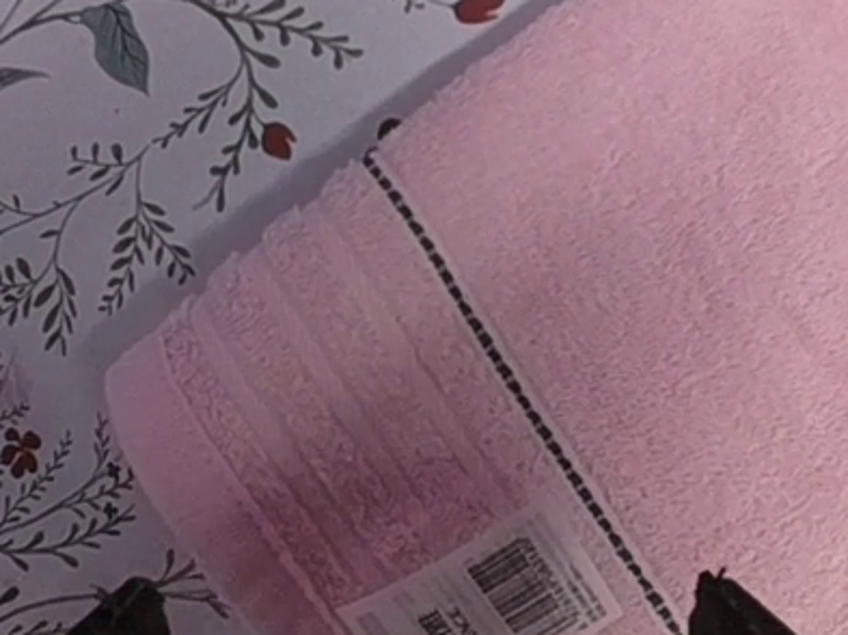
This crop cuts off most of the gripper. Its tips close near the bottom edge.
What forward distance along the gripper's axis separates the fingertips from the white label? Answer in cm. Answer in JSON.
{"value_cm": 3}
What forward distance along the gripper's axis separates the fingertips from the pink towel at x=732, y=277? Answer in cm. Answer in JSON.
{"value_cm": 6}
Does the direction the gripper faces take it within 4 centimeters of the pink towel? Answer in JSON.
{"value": false}
